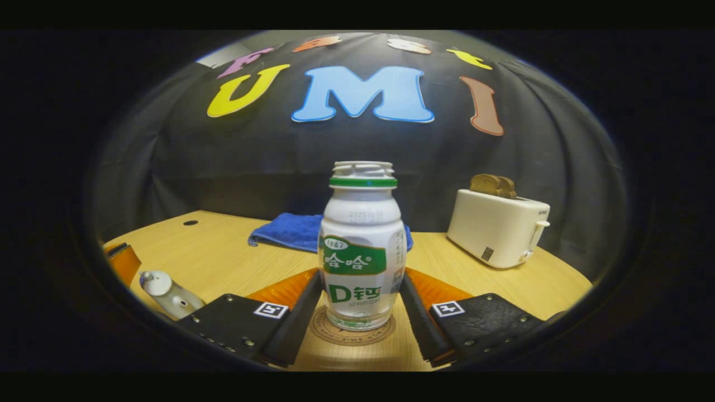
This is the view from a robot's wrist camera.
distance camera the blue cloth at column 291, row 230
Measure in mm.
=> 374
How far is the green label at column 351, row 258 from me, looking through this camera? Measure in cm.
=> 9.9
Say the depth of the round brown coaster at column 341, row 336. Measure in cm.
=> 11.9
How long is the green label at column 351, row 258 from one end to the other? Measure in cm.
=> 4.0
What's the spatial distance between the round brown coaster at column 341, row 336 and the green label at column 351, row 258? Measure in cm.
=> 10.4
